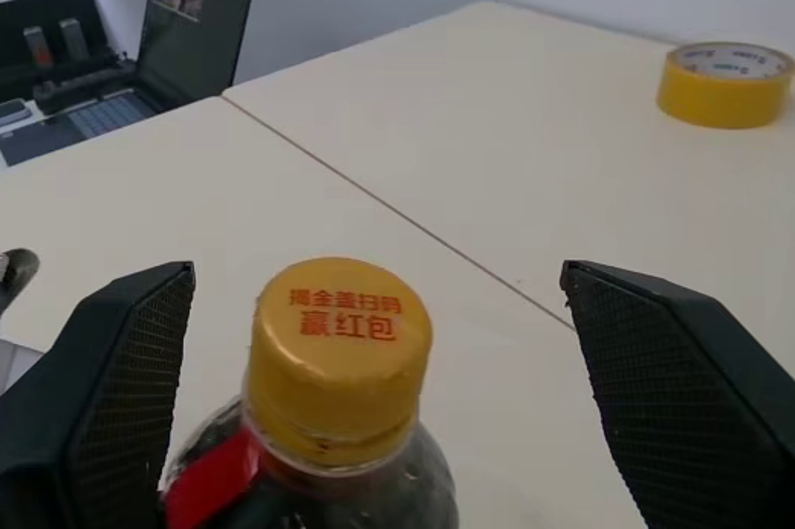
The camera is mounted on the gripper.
**teleop here, will the orange-yellow cap fit between the pads at 60 millimetres open?**
Yes.

**When you look at this picture and think about how far things are from the camera, which would you say is nearer, the laptop or the orange-yellow cap?**
Of the laptop and the orange-yellow cap, the shallower in depth is the orange-yellow cap.

**How far is the laptop at (196, 12) located from the orange-yellow cap at (343, 334)? Answer in millimeters.**
Going straight from the laptop at (196, 12) to the orange-yellow cap at (343, 334) covers 874 millimetres.

